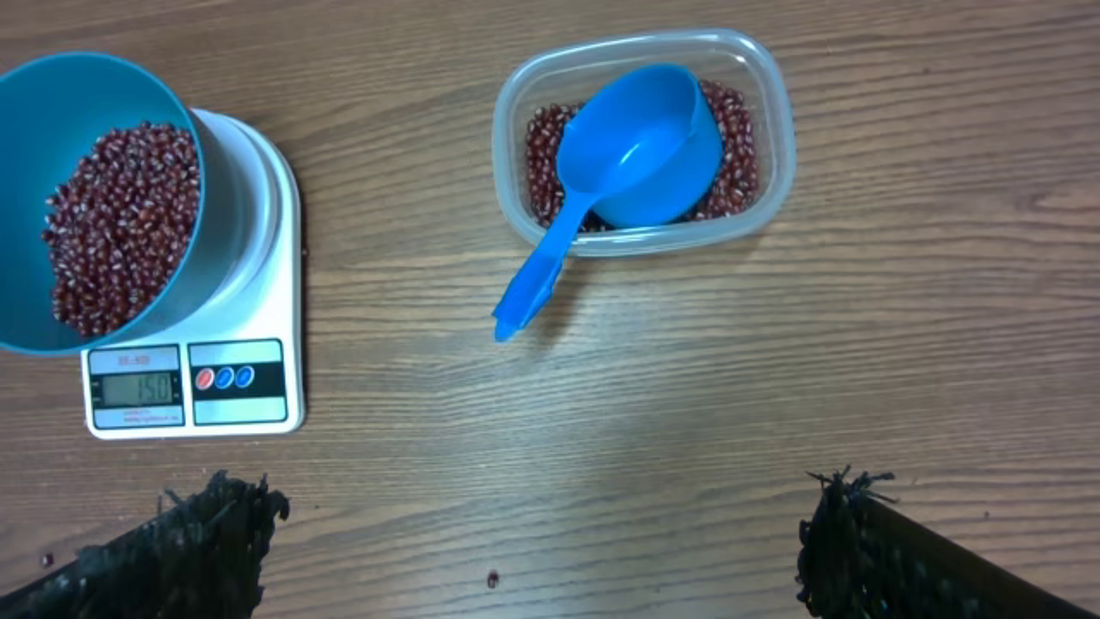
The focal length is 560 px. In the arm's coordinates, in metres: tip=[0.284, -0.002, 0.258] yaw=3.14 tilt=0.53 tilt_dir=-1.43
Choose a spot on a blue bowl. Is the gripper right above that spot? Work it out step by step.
Blue bowl: at (74, 95)
Where the gripper would land: (581, 401)
Offset right in the picture ≈ -0.300 m
Offset up in the picture ≈ 0.183 m
Picture right, in the arm's axes = (cos(yaw), sin(yaw)) = (cos(3.14), sin(3.14)) = (-1.000, 0.002)
Picture up, in the arm's axes = (-sin(yaw), cos(yaw)) = (-0.002, -1.000)
Move = offset right · picture right + offset up · picture up = -0.300 · (-1.000, 0.002) + 0.183 · (-0.002, -1.000) = (0.300, -0.184) m
New position = tip + move = (0.284, -0.002) + (0.300, -0.184) = (0.584, -0.186) m
Distance to move = √(0.300² + (-0.184)²) = 0.352 m
Lined up (within 0.02 m)? 0.352 ≥ 0.02, so no
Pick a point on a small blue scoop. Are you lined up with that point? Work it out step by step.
Small blue scoop: at (640, 152)
Where the gripper would land: (581, 401)
Offset right in the picture ≈ 0.038 m
Offset up in the picture ≈ 0.156 m
Picture right, in the arm's axes = (cos(yaw), sin(yaw)) = (cos(3.14), sin(3.14)) = (-1.000, 0.002)
Picture up, in the arm's axes = (-sin(yaw), cos(yaw)) = (-0.002, -1.000)
Move = offset right · picture right + offset up · picture up = 0.038 · (-1.000, 0.002) + 0.156 · (-0.002, -1.000) = (-0.038, -0.156) m
New position = tip + move = (0.284, -0.002) + (-0.038, -0.156) = (0.246, -0.158) m
Distance to move = √((-0.038)² + (-0.156)²) = 0.161 m
Lined up (within 0.02 m)? 0.161 ≥ 0.02, so no
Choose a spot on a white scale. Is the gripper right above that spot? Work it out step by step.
White scale: at (203, 379)
Where the gripper would land: (581, 401)
Offset right in the picture ≈ -0.251 m
Offset up in the picture ≈ 0.013 m
Picture right, in the arm's axes = (cos(yaw), sin(yaw)) = (cos(3.14), sin(3.14)) = (-1.000, 0.002)
Picture up, in the arm's axes = (-sin(yaw), cos(yaw)) = (-0.002, -1.000)
Move = offset right · picture right + offset up · picture up = -0.251 · (-1.000, 0.002) + 0.013 · (-0.002, -1.000) = (0.251, -0.014) m
New position = tip + move = (0.284, -0.002) + (0.251, -0.014) = (0.535, -0.016) m
Distance to move = √(0.251² + (-0.014)²) = 0.251 m
Lined up (within 0.02 m)? 0.251 ≥ 0.02, so no
